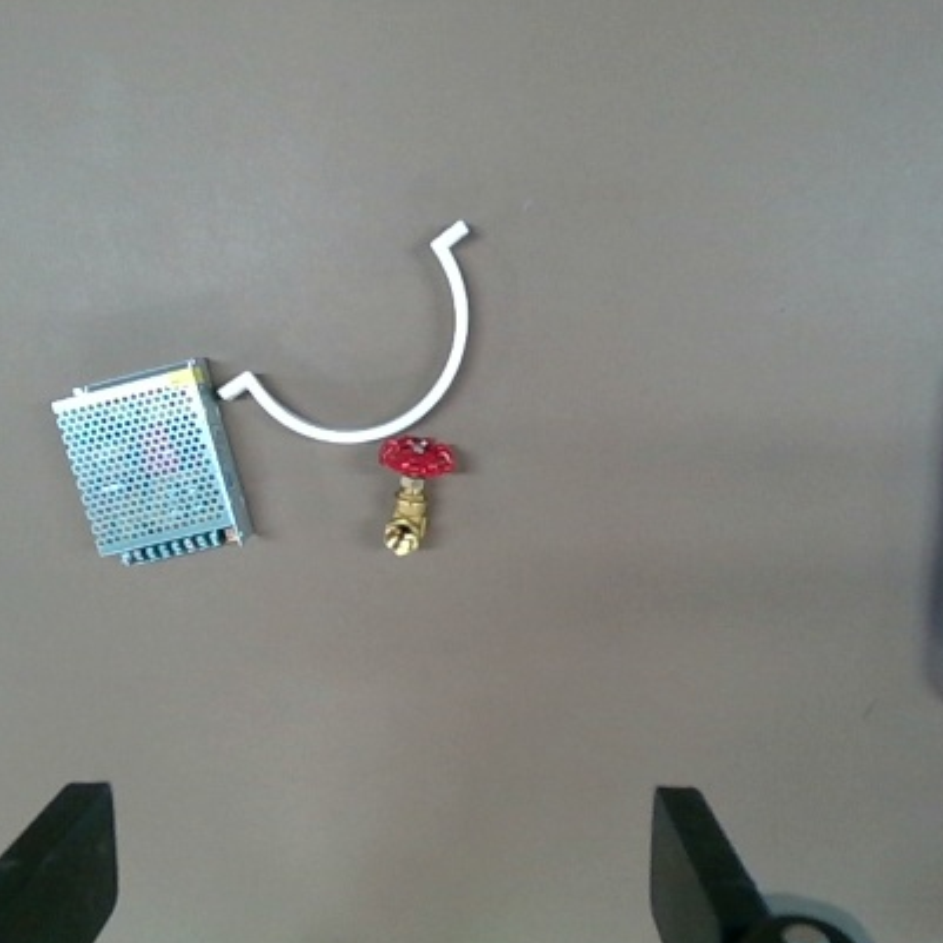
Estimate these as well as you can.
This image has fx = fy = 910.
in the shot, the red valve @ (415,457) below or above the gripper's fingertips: above
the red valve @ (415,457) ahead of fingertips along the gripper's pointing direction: 17 in
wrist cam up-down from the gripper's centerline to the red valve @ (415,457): 2 in up
